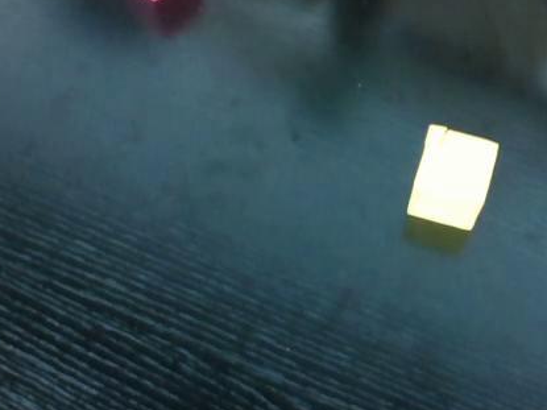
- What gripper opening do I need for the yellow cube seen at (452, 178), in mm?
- Approximately 35 mm
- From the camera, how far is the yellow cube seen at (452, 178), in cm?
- Approximately 38.8 cm
